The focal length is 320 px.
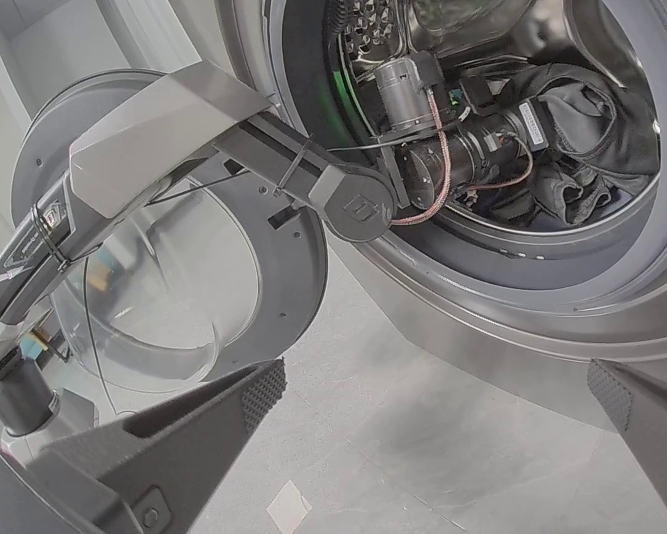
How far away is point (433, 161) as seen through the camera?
0.22 m

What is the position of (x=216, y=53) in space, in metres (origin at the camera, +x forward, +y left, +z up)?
(0.315, 0.147, 0.228)

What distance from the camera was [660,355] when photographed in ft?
0.51

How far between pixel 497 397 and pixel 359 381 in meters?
0.31

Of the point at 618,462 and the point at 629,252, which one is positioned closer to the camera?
the point at 629,252

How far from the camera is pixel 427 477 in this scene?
0.48 metres

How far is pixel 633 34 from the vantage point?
0.06 meters

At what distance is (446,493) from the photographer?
17.54 inches

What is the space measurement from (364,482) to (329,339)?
385mm

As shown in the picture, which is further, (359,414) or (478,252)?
(359,414)

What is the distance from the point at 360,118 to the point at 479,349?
33.8 centimetres

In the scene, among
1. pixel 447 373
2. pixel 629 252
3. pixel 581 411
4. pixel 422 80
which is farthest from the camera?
pixel 447 373

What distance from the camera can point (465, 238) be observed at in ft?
1.08

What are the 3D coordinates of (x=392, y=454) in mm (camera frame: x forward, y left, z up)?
(549, -88, -343)

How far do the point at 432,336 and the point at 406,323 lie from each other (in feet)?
0.20

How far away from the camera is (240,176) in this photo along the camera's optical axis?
13.35 inches

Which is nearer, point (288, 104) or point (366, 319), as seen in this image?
point (288, 104)

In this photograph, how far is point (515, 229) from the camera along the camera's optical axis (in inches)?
11.12

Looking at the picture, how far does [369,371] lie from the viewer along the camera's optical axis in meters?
0.71

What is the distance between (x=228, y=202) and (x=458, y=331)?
32.5 centimetres

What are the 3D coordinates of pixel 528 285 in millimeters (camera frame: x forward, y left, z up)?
(251, -171, -23)

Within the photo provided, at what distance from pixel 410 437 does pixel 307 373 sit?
341 millimetres

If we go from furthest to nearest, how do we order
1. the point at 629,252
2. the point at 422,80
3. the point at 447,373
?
the point at 447,373
the point at 422,80
the point at 629,252
